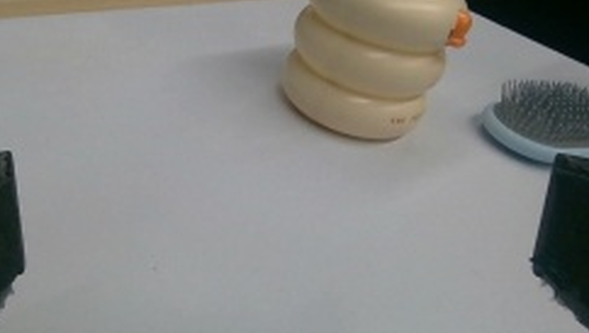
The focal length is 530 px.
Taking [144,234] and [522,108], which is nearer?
[144,234]

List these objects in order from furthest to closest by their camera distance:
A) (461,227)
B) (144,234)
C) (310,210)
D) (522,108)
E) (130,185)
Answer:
(522,108)
(461,227)
(310,210)
(130,185)
(144,234)

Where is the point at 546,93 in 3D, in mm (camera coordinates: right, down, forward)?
(193, -57, 431)

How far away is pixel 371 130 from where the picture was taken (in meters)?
0.347

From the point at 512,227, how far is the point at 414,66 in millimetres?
111

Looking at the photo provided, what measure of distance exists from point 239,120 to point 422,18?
12.5 cm

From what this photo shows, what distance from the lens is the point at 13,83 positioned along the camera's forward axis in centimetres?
30.1

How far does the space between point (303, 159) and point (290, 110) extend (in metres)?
0.054

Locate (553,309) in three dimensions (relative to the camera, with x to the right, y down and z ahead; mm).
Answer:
(126, 70, 281)

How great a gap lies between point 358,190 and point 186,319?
0.456 feet

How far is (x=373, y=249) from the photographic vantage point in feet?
0.910

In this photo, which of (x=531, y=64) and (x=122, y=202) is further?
(x=531, y=64)

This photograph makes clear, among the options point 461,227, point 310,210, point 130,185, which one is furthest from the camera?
point 461,227

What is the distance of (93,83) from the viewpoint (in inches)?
12.81

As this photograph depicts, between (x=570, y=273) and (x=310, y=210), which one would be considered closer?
(x=570, y=273)

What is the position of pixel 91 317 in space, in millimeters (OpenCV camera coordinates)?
(-78, 58, 199)

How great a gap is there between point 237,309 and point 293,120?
0.164 m

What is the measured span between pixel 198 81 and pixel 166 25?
90 millimetres

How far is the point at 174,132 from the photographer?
0.309m

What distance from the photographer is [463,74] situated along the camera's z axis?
0.508 m

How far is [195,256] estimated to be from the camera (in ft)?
0.784

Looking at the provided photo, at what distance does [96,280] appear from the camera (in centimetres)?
21.2

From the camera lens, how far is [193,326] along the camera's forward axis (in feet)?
0.687
